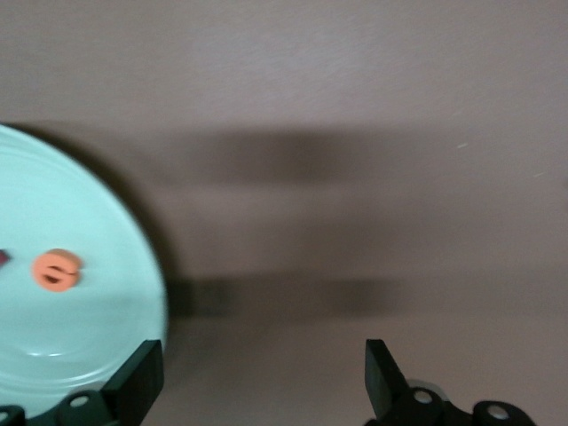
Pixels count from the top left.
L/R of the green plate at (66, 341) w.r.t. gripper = left
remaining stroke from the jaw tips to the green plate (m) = 0.054
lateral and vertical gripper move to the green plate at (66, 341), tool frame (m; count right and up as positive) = [-0.132, -0.023]
